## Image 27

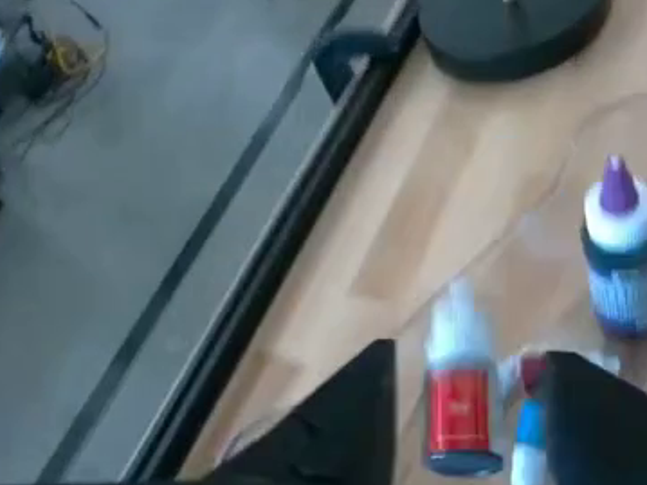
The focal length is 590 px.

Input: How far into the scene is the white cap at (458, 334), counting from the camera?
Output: About 0.10 metres
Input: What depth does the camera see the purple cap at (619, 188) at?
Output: About 0.21 metres
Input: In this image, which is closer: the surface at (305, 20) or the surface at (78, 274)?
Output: The surface at (78, 274)
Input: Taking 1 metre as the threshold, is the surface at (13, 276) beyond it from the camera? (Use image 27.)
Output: Yes
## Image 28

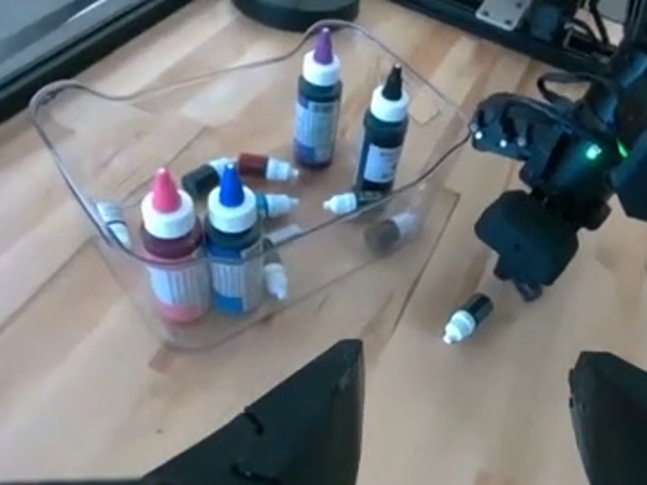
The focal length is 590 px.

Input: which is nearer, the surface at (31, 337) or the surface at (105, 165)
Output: The surface at (31, 337)
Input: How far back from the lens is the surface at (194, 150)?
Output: About 0.53 metres
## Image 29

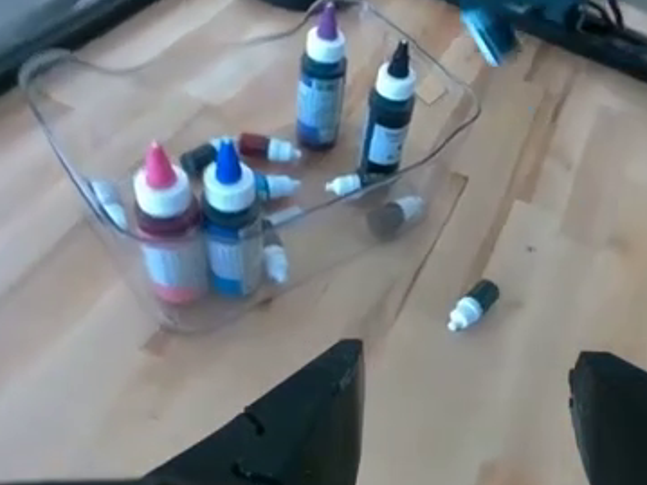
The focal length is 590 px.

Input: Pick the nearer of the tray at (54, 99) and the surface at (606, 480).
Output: The surface at (606, 480)
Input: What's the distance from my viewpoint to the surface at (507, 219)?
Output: About 0.48 metres
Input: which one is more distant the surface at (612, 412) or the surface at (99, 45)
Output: The surface at (99, 45)
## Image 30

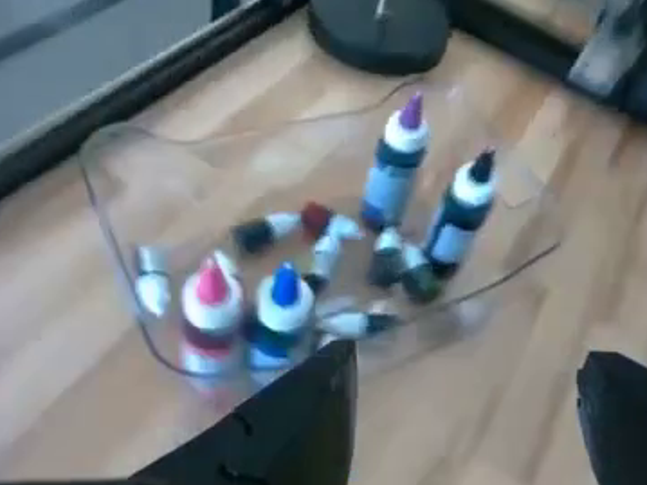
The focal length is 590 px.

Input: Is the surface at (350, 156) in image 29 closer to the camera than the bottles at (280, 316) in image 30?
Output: No
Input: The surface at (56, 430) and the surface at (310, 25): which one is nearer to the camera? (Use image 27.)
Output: The surface at (56, 430)
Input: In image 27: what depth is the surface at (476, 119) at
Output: About 0.42 metres
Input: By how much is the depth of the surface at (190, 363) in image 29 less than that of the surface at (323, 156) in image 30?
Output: 0.13 metres
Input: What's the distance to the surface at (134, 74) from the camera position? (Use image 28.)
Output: About 0.58 metres
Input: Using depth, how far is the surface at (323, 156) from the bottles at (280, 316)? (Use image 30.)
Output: About 0.19 metres
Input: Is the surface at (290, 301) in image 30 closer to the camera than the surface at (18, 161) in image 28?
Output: Yes
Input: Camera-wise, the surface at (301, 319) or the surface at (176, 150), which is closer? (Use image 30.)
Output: The surface at (301, 319)
